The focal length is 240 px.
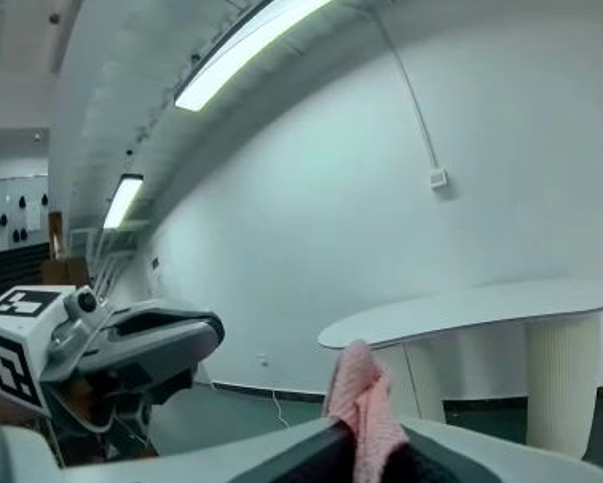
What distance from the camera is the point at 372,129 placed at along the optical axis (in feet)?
4.434

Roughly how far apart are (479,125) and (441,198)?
43.6 cm

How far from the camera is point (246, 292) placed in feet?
7.014

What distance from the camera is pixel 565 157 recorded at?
0.700 metres

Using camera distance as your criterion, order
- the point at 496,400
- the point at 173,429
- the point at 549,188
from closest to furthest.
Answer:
the point at 549,188, the point at 496,400, the point at 173,429

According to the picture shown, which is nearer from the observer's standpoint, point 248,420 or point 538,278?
point 538,278

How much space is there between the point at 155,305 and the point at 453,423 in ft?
5.062

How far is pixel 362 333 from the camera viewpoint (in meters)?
0.858

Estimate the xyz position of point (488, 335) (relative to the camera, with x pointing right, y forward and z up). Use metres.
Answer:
(0.958, 0.918, -0.460)

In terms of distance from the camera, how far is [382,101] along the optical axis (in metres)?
1.309

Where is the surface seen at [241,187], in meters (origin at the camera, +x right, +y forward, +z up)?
(-0.505, 2.098, 0.458)

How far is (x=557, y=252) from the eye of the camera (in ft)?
2.380

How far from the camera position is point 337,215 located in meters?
1.510

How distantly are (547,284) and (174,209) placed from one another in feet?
11.536

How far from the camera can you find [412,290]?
120.9cm

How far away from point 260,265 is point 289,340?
25.61 inches

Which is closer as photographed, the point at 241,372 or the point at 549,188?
the point at 549,188
